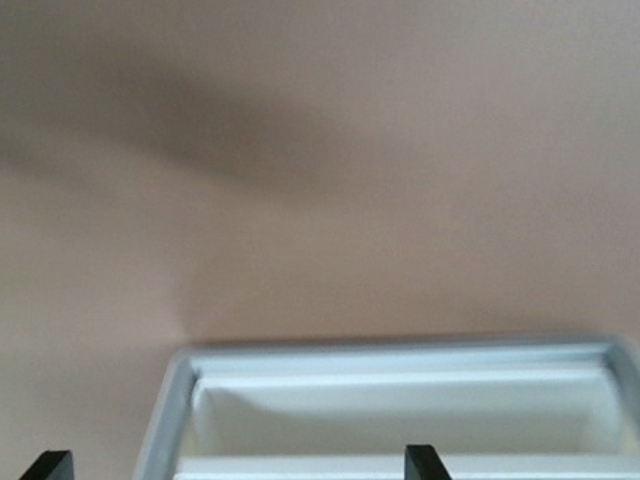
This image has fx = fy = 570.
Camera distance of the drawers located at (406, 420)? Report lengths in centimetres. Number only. 36
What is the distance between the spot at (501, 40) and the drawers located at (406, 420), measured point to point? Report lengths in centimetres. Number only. 23
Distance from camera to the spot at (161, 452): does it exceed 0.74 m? nope
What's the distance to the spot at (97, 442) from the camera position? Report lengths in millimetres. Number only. 456
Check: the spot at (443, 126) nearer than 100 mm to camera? nope
